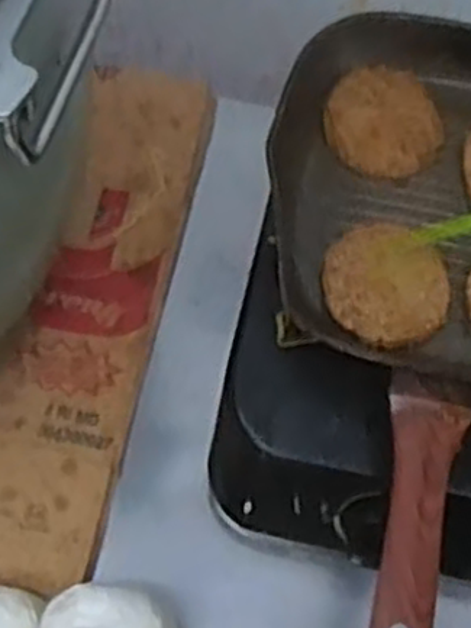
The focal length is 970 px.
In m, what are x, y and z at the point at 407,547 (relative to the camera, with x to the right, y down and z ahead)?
(0.092, 0.124, 0.507)

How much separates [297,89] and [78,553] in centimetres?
34.4

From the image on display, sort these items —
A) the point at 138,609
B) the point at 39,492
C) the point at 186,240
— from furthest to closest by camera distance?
the point at 186,240, the point at 39,492, the point at 138,609

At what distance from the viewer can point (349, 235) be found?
1.983 ft

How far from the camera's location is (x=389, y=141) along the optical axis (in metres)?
0.631

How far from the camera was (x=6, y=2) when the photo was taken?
0.394 meters

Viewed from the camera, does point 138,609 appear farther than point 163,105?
No

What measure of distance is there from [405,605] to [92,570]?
10.03 inches

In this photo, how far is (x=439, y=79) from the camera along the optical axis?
650mm

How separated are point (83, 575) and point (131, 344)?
0.179 m

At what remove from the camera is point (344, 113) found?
64.1 centimetres

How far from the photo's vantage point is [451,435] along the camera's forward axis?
53.9 cm

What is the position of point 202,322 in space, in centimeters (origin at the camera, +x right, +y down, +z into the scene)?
(-2.6, 0.7, 74.5)

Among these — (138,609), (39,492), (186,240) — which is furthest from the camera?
(186,240)

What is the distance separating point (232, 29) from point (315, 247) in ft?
1.843

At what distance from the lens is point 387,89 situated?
2.123 feet

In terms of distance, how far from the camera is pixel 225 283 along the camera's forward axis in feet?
2.483

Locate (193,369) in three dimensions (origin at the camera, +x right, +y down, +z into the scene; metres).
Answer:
(-0.032, 0.042, 0.730)

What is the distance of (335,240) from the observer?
60.9cm

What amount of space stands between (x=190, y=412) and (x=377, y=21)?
0.985ft

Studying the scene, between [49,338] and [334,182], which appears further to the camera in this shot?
[49,338]

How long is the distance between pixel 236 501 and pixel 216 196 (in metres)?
0.262
